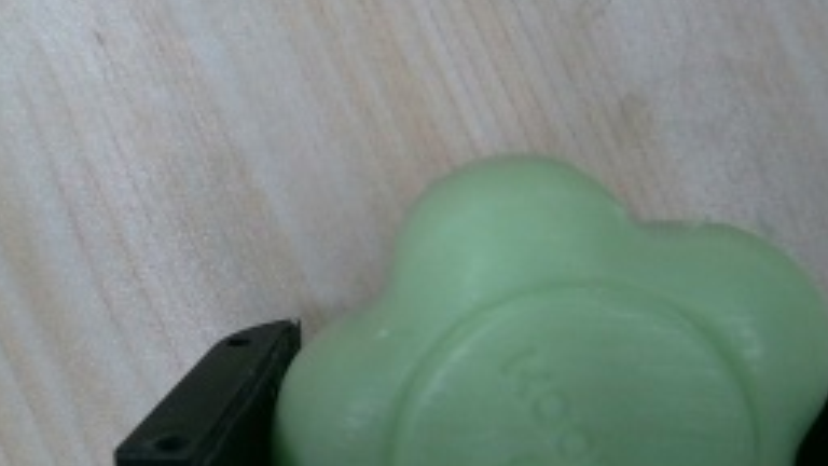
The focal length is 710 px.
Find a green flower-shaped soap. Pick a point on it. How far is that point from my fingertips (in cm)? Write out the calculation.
Where the fingertips would meet: pixel (513, 354), depth ≈ 11.2 cm
Green flower-shaped soap: pixel (548, 419), depth ≈ 6.7 cm
Forward = object depth - fingertip depth = 6.7 - 11.2 = -4.5 cm
Right of the fingertips ≈ 0.0 cm
Down from the fingertips ≈ 0.4 cm
Total distance = sqrt(forward^2 + right^2 + down^2) = sqrt((-4.5)^2 + 0.0^2 + 0.4^2) = 4.5 cm
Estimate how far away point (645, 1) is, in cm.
10.4
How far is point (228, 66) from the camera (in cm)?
10.4
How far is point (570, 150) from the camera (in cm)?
10.6
